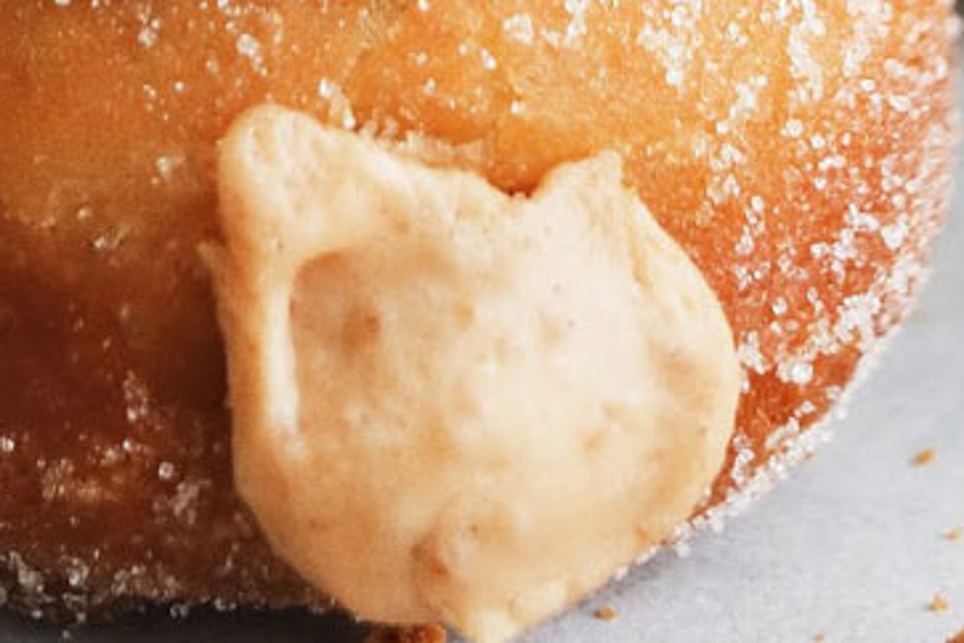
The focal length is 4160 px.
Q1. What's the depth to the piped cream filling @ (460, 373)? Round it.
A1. 8 inches

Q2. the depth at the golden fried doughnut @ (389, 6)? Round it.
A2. 8 inches

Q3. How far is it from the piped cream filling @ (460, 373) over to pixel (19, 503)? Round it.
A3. 1 inch

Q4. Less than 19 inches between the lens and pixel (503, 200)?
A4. yes

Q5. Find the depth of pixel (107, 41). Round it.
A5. 8 inches

